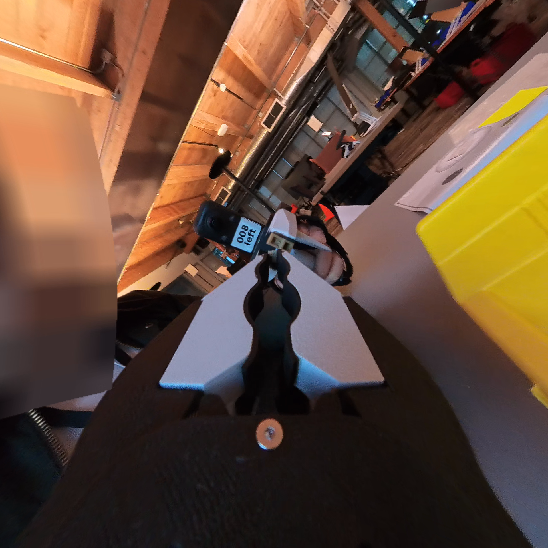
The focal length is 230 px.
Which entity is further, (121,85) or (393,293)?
(121,85)

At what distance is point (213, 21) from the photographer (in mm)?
2585

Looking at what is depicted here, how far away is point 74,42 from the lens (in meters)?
2.199

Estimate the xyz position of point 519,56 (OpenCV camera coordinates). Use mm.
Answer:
(2631, -2331, 2466)

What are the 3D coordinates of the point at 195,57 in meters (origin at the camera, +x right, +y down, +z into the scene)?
(-0.934, -2.594, 2.751)

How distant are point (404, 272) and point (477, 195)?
0.638 ft

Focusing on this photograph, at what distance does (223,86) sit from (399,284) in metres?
5.294

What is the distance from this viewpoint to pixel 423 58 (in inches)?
132.79

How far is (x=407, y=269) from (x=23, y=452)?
44.9cm

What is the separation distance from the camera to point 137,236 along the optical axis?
157.79 inches

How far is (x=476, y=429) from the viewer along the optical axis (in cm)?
13.5

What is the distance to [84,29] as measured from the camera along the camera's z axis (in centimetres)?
220.2

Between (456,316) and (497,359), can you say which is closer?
(497,359)

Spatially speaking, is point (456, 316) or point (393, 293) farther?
point (393, 293)

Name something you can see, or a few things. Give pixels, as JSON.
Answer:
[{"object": "brick", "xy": [278, 242]}]

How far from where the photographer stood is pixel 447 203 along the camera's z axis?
4.96 inches

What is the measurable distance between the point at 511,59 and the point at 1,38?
15.660 feet

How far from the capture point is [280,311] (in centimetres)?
37.6
